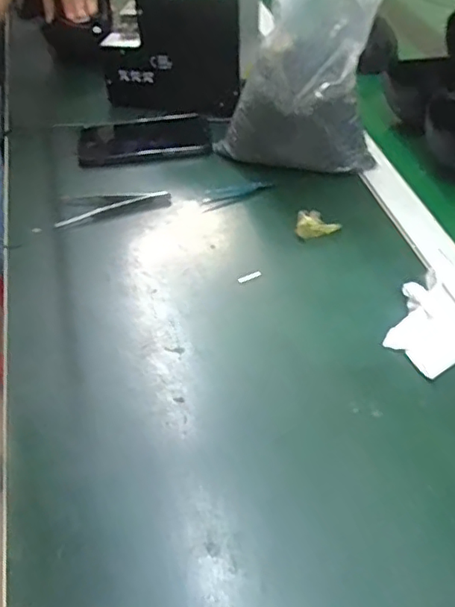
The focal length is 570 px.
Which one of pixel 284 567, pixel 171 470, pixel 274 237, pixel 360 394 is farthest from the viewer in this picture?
pixel 274 237

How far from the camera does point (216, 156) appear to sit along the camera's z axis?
2.273ft

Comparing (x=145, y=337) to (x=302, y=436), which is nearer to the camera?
(x=302, y=436)

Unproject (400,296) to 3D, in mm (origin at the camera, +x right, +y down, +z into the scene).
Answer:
(155, -6, 521)

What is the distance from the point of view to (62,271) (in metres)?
0.55

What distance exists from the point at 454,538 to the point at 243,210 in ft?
1.23

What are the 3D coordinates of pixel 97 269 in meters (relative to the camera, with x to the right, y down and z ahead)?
(-0.127, -0.033, 0.555)

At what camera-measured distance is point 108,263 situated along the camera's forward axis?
0.56 m

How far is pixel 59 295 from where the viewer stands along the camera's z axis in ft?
1.75

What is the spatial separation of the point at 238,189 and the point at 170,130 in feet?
0.44

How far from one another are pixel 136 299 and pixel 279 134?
0.24m

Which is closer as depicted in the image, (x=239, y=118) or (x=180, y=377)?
(x=180, y=377)

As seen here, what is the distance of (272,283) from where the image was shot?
1.765 feet

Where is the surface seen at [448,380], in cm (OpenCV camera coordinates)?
(17.5, 6.2, 45.8)

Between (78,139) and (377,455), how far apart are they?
1.693 feet

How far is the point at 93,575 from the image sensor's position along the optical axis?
0.35m

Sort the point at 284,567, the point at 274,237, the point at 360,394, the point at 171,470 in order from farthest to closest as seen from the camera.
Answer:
the point at 274,237 → the point at 360,394 → the point at 171,470 → the point at 284,567

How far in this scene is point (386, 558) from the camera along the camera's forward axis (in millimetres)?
366

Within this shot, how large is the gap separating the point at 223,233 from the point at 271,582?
13.45 inches

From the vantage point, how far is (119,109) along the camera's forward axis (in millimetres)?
785

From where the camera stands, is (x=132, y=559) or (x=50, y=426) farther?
(x=50, y=426)

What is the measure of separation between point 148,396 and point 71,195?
0.943 feet

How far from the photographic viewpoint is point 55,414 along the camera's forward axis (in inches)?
17.15
